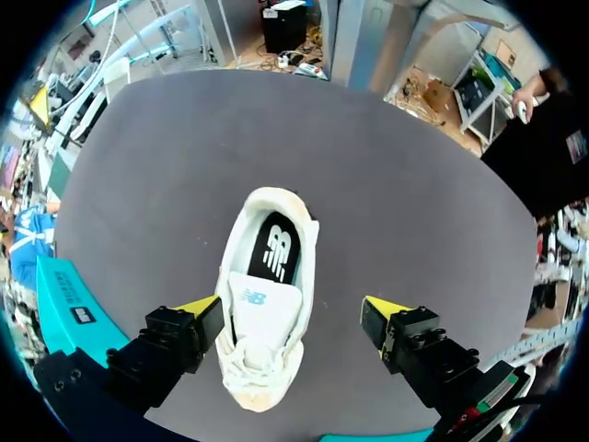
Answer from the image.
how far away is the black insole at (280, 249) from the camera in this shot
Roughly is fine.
about 22cm
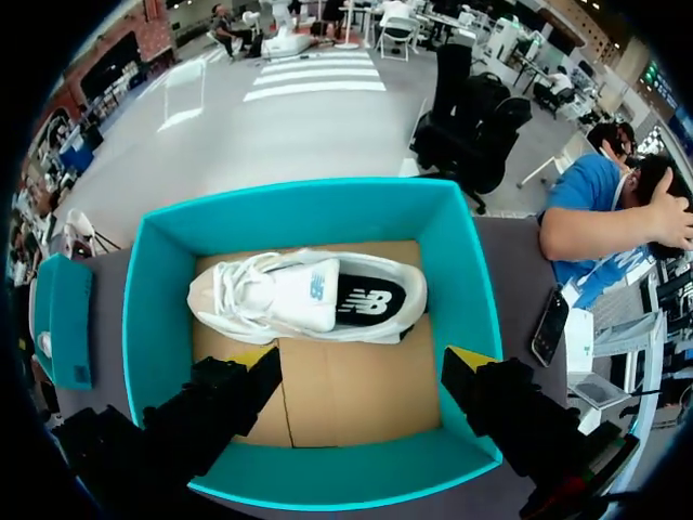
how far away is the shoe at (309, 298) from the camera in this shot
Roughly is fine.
about 19cm
